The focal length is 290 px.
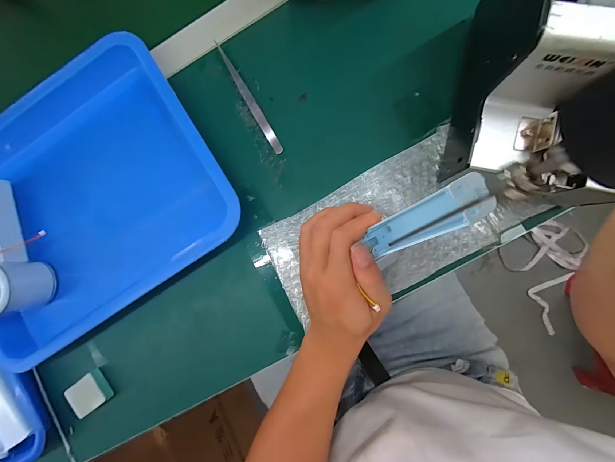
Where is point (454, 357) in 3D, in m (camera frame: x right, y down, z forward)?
(0.208, 0.178, 0.414)

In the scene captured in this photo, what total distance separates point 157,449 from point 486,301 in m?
1.014

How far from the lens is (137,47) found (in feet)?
1.031

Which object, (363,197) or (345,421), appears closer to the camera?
(363,197)

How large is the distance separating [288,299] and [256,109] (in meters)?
0.212

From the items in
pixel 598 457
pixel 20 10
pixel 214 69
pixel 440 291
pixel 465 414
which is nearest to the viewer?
pixel 598 457

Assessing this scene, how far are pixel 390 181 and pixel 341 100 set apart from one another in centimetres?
11.4

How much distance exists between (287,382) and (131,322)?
0.619 feet

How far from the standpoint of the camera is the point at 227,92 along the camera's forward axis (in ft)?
1.086

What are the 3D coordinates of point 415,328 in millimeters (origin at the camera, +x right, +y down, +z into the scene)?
(164, 149, 446)

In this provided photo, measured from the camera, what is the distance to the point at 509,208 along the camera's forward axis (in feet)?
0.964

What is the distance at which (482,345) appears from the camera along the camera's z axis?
43.0 centimetres

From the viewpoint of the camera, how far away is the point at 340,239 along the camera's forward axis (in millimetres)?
230

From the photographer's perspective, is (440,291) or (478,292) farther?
(478,292)

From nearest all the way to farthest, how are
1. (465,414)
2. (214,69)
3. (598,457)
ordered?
(598,457) → (465,414) → (214,69)

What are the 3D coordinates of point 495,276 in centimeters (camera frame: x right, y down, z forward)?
(62.1, 15.0, 96.7)

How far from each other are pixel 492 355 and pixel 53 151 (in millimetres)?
667

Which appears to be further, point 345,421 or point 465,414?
point 345,421

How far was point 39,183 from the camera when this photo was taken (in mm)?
362

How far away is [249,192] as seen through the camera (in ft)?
1.081

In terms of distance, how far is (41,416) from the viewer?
33.5 cm

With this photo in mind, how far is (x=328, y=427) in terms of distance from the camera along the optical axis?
293 millimetres

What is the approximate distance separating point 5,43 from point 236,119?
2.764 feet
